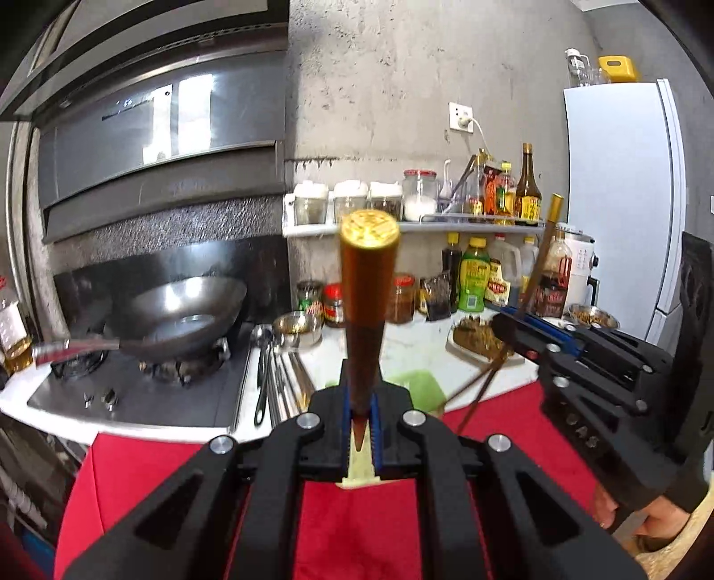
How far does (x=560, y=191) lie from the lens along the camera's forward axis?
82.4 centimetres

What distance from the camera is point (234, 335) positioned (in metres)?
0.683

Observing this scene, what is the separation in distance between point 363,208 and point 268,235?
0.259 meters

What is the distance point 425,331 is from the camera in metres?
0.737

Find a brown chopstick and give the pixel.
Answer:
(369,285)

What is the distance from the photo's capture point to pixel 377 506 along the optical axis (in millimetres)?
284

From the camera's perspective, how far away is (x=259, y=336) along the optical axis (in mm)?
668

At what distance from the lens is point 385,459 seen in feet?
0.218

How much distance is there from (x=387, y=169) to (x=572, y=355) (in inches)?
27.36

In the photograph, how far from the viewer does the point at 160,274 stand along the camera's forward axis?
64.9cm

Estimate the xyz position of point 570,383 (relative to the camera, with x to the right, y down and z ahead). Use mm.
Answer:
(97, 38, 93)

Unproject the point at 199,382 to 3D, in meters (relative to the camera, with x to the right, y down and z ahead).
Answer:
(-0.332, 0.173, 0.497)

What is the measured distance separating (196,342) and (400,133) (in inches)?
28.13

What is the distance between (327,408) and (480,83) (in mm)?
1006

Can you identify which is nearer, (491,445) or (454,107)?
(491,445)

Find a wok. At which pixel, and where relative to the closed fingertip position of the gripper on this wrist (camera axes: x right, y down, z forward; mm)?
(178, 316), offset (-465, 8, 480)

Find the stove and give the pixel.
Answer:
(147, 393)

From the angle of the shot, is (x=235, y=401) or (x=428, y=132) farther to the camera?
(x=428, y=132)

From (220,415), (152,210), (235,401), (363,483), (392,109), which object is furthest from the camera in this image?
(392,109)

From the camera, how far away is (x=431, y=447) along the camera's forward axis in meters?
0.065
